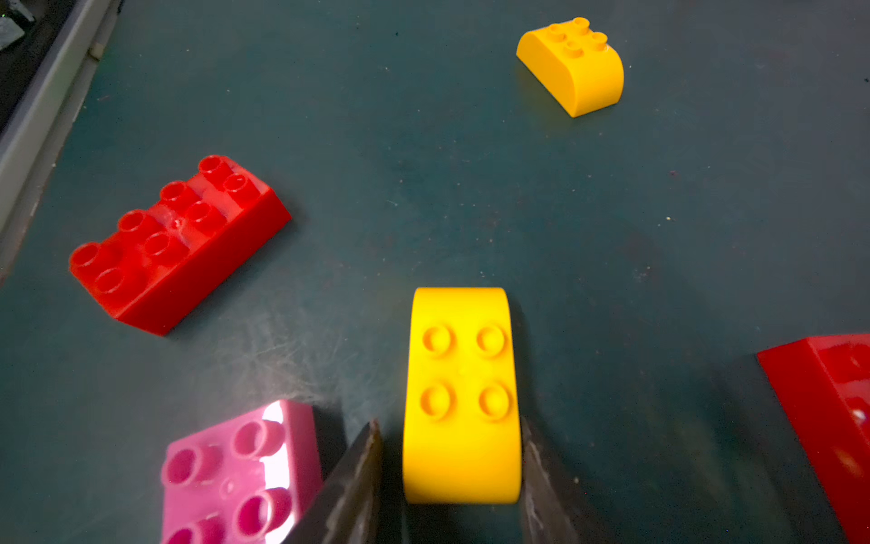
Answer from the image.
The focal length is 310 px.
TCP to the yellow brick at (461, 367) along tool axis: 7 mm
in-plane offset from the gripper's centerline to the yellow brick at (461, 367): right: 5 mm and up: 22 mm
